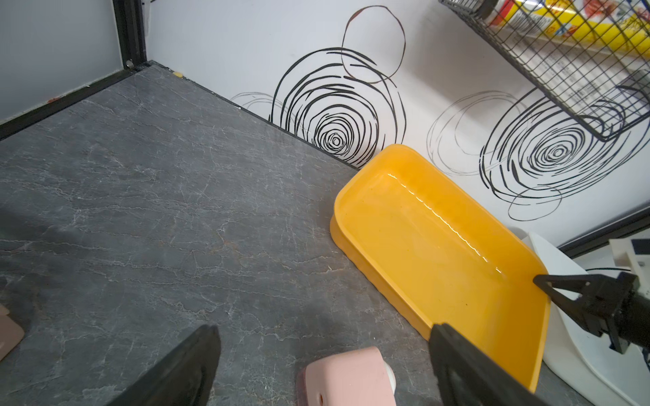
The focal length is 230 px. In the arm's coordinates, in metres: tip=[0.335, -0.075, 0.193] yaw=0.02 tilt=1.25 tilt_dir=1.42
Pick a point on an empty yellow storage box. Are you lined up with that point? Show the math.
Empty yellow storage box: pixel (439, 245)
Where the gripper would land if lowered straight down: (234, 386)
Error right in the image ≈ 0.327 m
Error up in the image ≈ 0.213 m
Image right, in the arm's axes = (cos(yaw), sin(yaw)) = (cos(0.02), sin(0.02)) = (1.000, 0.020)
Image up, in the arm's axes = (-sin(yaw), cos(yaw)) = (-0.020, 1.000)
Move = error right * image right + error up * image up = 0.327 * (1.000, 0.020) + 0.213 * (-0.020, 1.000) = (0.323, 0.220) m
Target = tip + move = (0.335, -0.075) + (0.323, 0.220) = (0.658, 0.145) m
Length of the move = sqrt(0.323^2 + 0.220^2) = 0.391 m
Lined up (within 0.02 m)? 0.391 >= 0.02, so no
